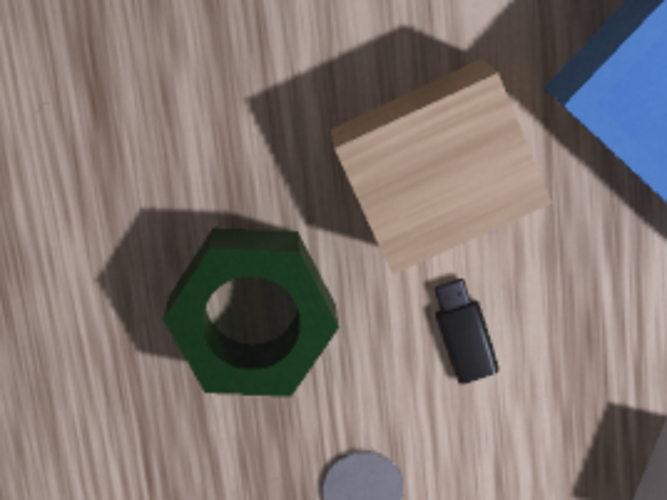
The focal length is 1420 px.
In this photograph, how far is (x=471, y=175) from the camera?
13.58 inches

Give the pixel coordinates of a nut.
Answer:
(252,359)

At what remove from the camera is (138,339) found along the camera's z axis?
1.241ft

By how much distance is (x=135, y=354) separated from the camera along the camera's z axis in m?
0.379

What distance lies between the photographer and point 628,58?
1.107ft

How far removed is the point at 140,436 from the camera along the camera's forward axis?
15.18 inches

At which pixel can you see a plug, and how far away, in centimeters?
[464, 332], 37.6 centimeters

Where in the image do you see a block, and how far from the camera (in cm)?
[441, 165], 34.4 cm

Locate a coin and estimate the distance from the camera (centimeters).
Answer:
(362, 488), 39.0 centimeters

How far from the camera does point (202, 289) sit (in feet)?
1.162
